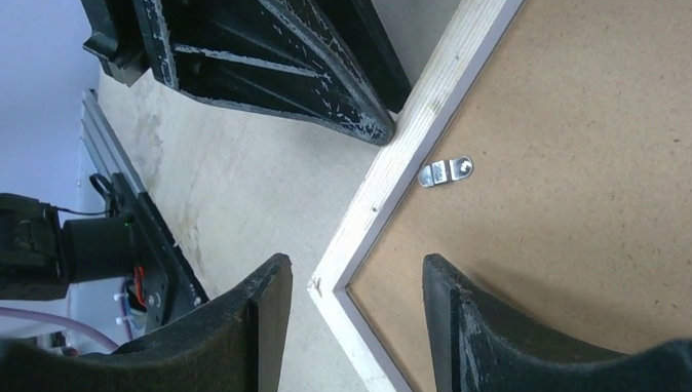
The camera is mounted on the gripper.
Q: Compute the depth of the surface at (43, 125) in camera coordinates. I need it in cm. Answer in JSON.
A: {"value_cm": 63.1}
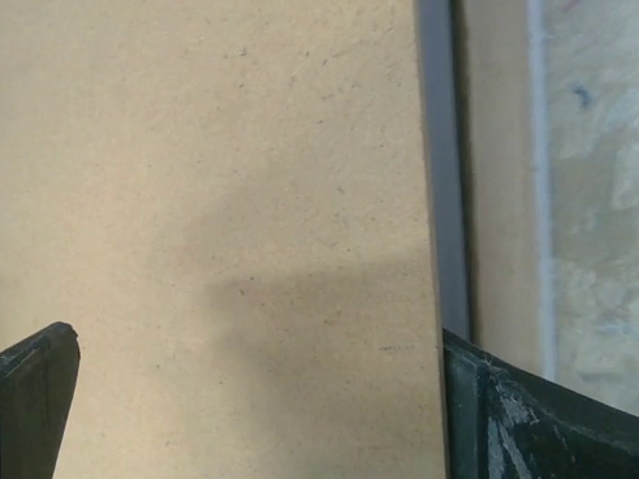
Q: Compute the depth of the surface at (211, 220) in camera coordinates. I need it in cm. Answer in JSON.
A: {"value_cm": 18.9}
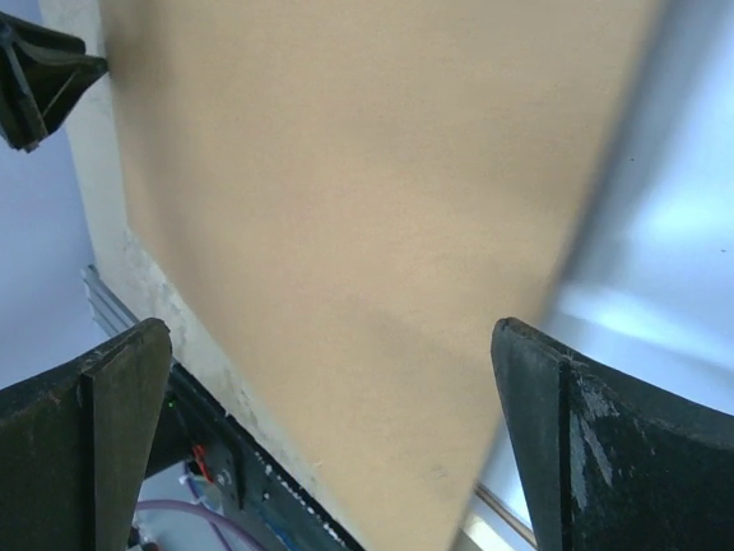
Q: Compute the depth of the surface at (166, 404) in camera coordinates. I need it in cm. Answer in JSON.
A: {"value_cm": 49.7}
